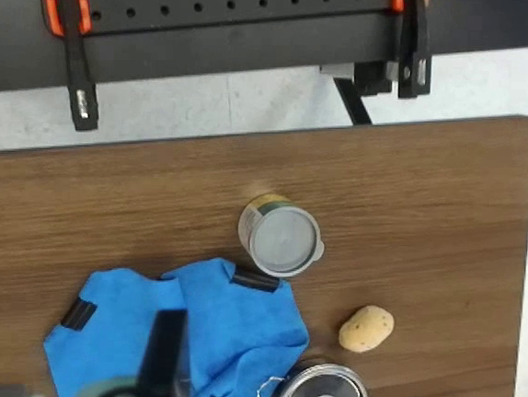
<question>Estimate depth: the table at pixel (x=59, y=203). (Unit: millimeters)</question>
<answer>Around 626 mm.</answer>
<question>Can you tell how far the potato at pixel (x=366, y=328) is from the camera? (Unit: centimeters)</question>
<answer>Roughly 71.5 cm.</answer>
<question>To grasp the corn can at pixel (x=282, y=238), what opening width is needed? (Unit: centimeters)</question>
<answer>Probably around 6.9 cm.</answer>
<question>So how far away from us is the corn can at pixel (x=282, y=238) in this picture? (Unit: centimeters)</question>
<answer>Depth: 62.8 cm.</answer>
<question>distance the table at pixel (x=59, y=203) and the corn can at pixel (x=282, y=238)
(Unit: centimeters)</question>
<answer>About 21.0 cm, straight-line.</answer>
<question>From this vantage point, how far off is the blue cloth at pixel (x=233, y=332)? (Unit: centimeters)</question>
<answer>It's about 69.9 cm away.</answer>
